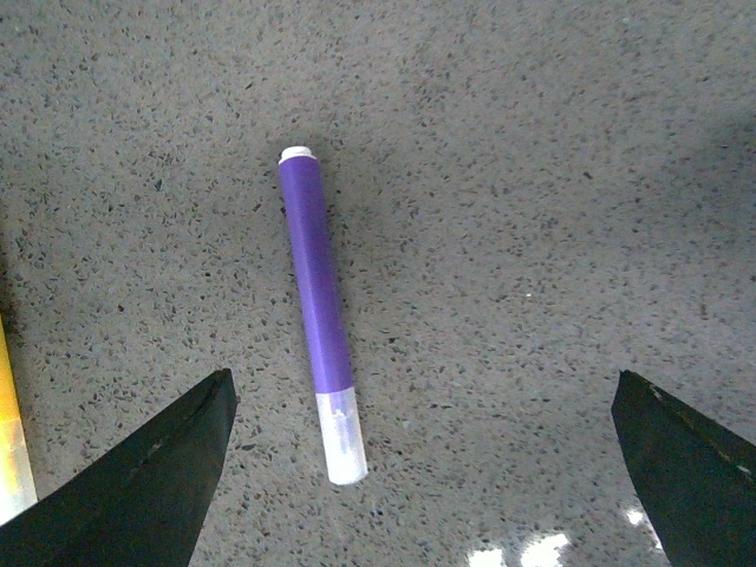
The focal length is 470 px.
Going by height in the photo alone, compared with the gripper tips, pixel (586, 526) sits lower.
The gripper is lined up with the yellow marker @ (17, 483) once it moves 0.142 meters left and 0.079 meters down.
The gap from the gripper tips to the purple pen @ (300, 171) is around 0.114 meters.
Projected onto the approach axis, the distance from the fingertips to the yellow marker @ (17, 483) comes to 0.037 meters.
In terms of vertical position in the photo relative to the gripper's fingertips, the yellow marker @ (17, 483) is further down.
